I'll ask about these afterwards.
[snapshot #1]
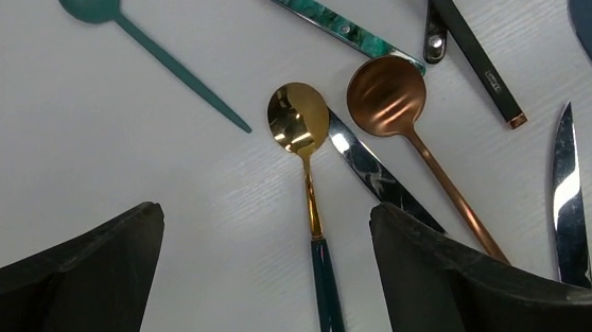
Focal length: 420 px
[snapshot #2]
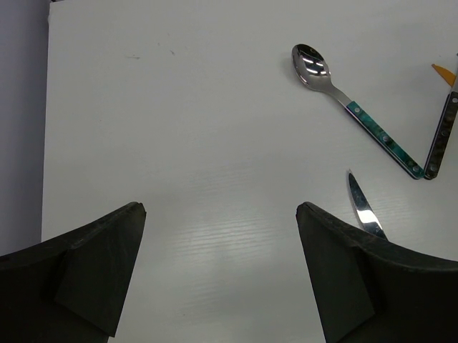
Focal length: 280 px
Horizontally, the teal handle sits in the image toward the right.
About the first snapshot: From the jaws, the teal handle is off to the left as seen in the photo.
